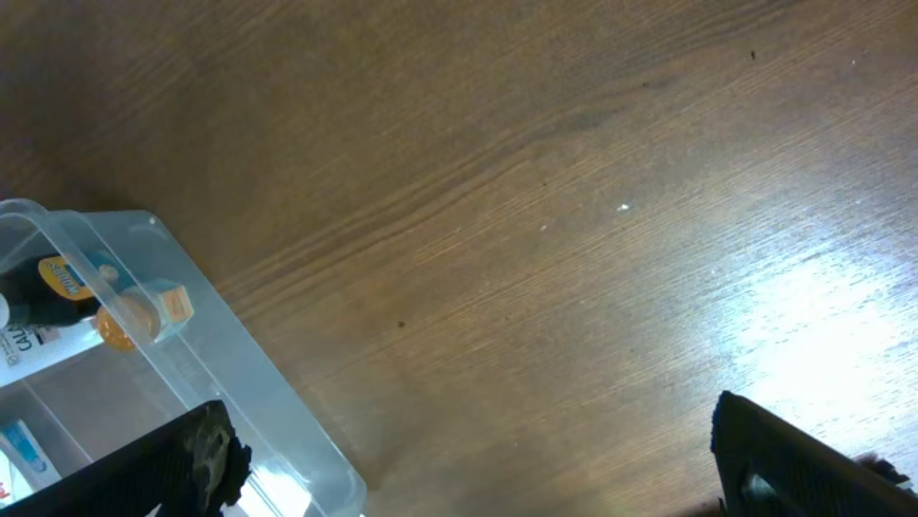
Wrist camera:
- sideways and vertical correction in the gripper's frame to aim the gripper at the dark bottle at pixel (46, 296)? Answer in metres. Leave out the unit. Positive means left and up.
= (0.272, -0.079)
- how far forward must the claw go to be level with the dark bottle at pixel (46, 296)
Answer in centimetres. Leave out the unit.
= 19.3
